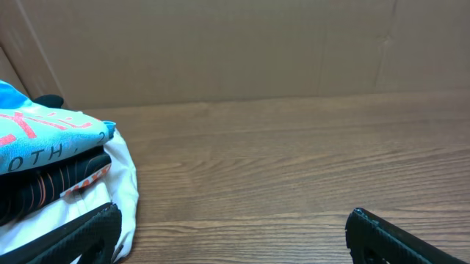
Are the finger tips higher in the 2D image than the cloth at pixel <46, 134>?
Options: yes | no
no
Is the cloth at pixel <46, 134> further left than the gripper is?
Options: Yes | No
Yes
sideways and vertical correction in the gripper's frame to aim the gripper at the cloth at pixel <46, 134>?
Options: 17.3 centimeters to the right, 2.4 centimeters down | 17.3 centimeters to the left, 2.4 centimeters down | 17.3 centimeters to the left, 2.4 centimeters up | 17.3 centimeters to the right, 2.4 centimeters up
17.3 centimeters to the left, 2.4 centimeters down
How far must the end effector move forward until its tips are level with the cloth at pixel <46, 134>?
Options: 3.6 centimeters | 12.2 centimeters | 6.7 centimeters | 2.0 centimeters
12.2 centimeters
